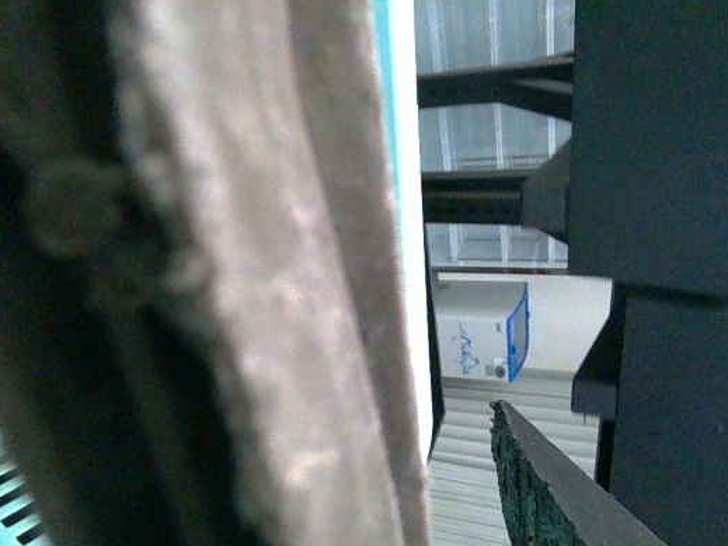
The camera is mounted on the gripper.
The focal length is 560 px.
Please tell me the depth of the spot at (x=560, y=470) as seen from the camera. Measure in mm. A rough figure will do.
The depth is 80 millimetres.
How far off is the spot at (x=535, y=455) from whoever took this picture? Measure in mm. A rough figure will do.
84 millimetres from the camera.
For this image, determine the depth of the spot at (x=498, y=427). Measure in mm. A rough figure will do.
Depth: 103 millimetres.
Where along the depth axis is the spot at (x=577, y=489), counting from the camera? Measure in mm. A rough figure will do.
Estimated at 76 millimetres.
What's the z-distance of the spot at (x=571, y=501) from the camera? Measure in mm. A rough figure will do.
I'd estimate 73 millimetres.
Need depth of the spot at (x=535, y=501) from the camera. Measure in mm. A rough figure will do.
It's 80 millimetres away.
Give an estimate of the distance between the spot at (x=498, y=427) and the spot at (x=507, y=455). Measure in mm. A rough figure will do.
I get 9 millimetres.
